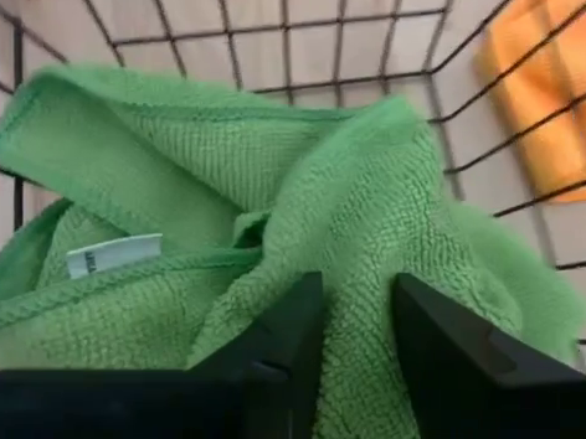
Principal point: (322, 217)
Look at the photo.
Q: To reach the white label, what x, y, z offset in centimetres should be added to the fingertip position? Axes are the camera's: x right, y up, z forward.
A: (-7.0, 0.8, 0.3)
